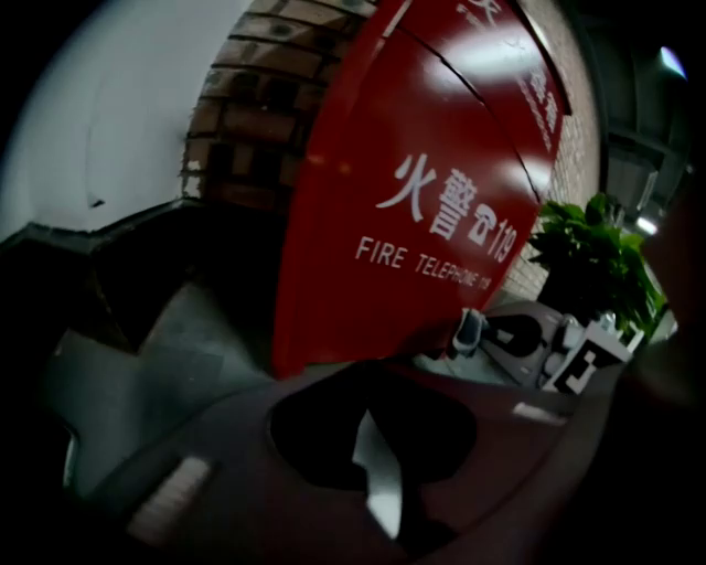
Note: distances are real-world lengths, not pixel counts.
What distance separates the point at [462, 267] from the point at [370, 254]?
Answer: 123 millimeters
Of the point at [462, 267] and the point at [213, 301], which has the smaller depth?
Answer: the point at [462, 267]
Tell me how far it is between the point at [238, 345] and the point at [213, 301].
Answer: 96 millimeters
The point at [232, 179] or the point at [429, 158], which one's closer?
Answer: the point at [429, 158]
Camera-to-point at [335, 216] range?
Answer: 103 millimeters
